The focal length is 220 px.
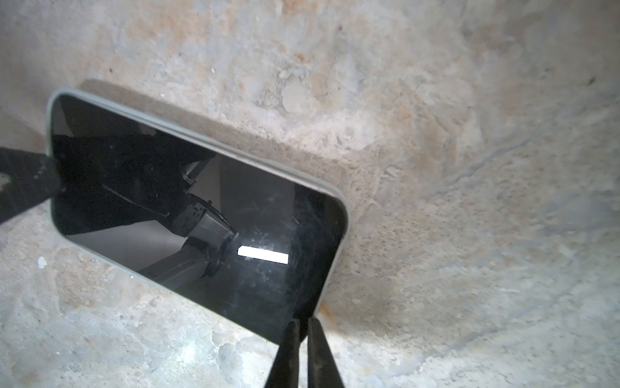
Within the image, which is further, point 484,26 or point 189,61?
point 189,61

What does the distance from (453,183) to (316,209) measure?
0.057m

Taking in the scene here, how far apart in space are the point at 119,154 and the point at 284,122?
80mm

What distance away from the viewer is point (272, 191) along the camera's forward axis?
0.316ft

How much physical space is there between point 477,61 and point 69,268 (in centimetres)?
23.5

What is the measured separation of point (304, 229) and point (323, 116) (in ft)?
0.152

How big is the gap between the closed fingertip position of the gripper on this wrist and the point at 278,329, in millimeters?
20

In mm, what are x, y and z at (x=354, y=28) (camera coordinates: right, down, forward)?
(21, -66, 84)

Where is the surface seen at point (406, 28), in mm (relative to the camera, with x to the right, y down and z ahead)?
(40, -63, 81)

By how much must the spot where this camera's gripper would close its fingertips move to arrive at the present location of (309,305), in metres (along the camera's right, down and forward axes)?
(0.006, -0.008, 0.010)

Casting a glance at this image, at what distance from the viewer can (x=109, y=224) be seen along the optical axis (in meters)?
0.114

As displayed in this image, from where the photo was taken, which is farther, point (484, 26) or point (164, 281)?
point (164, 281)

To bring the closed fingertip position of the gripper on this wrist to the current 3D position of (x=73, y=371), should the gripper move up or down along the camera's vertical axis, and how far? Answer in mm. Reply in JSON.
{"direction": "down", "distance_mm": 59}

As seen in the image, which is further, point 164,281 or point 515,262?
point 164,281

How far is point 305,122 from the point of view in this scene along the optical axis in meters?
0.094

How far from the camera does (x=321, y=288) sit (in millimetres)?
102

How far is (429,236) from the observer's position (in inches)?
3.72

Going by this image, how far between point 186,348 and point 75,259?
0.087 m

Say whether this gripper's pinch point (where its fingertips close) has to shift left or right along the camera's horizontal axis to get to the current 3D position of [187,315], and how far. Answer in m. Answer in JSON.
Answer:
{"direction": "left", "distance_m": 0.064}

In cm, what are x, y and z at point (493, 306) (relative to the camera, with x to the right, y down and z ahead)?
(8.6, 3.9, 9.5)

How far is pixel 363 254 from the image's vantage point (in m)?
0.101

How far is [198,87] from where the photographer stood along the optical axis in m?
0.100

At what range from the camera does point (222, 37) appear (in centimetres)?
9.3

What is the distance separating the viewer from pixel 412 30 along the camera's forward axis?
3.18 inches
